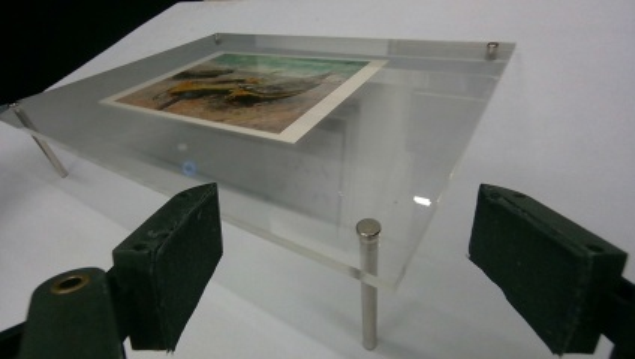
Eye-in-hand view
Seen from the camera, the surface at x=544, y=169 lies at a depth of 17.7 cm.
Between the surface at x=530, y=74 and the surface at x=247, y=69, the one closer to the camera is the surface at x=530, y=74.
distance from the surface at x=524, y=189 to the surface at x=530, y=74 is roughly 10.7 cm
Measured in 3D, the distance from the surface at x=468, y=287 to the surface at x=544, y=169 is 8.4 cm.
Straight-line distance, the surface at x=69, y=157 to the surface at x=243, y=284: 24.8 cm.
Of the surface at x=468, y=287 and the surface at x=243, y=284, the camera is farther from the surface at x=243, y=284.
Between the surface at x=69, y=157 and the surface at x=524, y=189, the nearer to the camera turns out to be the surface at x=524, y=189.
